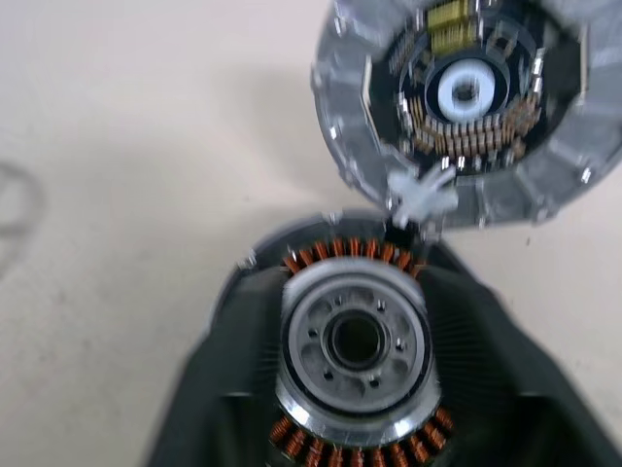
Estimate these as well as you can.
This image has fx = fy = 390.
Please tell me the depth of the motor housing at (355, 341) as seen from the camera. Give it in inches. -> about 4.7 in
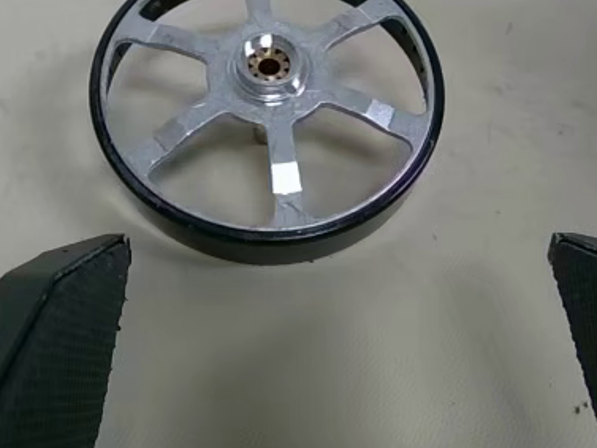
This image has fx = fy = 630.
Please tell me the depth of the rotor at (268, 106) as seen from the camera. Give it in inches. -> about 5.7 in
